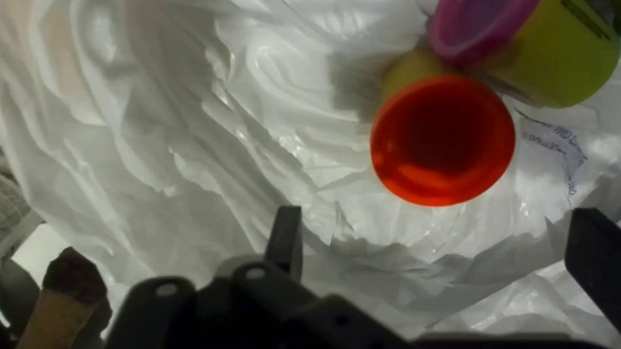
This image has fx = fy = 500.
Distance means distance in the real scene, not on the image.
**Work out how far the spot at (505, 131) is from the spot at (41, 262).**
It's about 25.7 centimeters.

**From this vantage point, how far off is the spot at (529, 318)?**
I'd estimate 20.8 centimeters.

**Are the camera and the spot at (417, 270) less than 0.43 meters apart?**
Yep

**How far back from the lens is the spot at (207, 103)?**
Close to 21.0 centimeters.

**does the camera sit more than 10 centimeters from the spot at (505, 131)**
Yep

